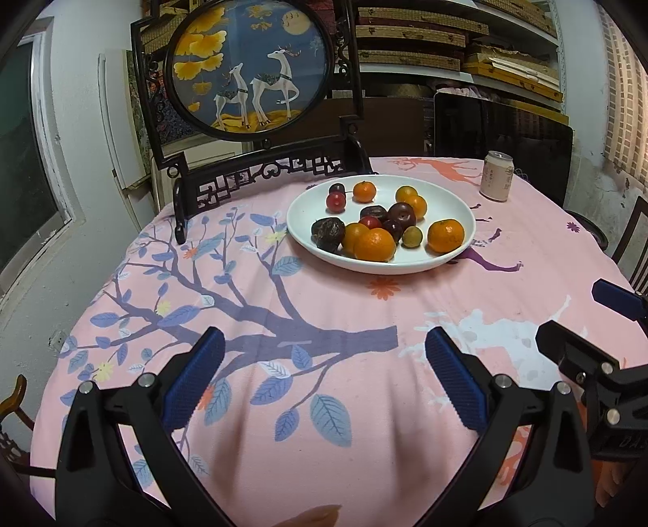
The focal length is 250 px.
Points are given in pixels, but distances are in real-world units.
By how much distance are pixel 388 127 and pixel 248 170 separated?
86.3 cm

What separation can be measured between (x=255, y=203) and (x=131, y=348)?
313 millimetres

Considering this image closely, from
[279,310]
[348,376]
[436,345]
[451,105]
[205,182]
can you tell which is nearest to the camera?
[436,345]

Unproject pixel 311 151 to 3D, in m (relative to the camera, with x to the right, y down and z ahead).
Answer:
(-0.023, -0.204, 0.453)

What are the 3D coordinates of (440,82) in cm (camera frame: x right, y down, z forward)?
(59.0, -88.4, 93.2)

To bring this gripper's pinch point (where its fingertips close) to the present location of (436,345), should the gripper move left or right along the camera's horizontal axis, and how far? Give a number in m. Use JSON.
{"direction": "right", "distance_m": 0.051}

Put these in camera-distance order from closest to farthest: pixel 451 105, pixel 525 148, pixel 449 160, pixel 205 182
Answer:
pixel 205 182, pixel 449 160, pixel 451 105, pixel 525 148

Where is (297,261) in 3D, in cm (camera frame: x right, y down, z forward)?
(-3.1, 0.6, 29.4)

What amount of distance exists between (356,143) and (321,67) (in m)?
0.171

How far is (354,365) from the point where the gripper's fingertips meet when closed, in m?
0.081

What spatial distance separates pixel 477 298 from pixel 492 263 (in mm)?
73

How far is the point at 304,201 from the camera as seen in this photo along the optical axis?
14.61 inches

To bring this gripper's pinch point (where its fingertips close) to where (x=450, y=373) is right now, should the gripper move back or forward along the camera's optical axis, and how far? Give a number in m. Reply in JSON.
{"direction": "back", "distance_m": 0.047}

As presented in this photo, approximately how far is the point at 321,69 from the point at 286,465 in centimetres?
54.9

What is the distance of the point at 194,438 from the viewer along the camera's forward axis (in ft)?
0.444

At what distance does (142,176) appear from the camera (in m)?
1.103

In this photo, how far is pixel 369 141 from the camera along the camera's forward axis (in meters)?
1.069

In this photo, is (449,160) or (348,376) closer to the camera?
(348,376)

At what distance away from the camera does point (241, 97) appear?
344 millimetres

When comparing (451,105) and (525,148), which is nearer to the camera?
(451,105)

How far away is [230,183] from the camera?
43.3 centimetres

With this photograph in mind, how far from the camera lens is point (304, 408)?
16.1 centimetres

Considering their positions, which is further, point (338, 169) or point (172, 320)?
point (338, 169)

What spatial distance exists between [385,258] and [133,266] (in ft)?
1.234

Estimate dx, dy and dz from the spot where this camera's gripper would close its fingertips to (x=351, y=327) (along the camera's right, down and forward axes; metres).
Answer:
(0.025, 0.029, 0.087)

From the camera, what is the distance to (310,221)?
14.03 inches

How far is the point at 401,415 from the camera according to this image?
0.485 ft
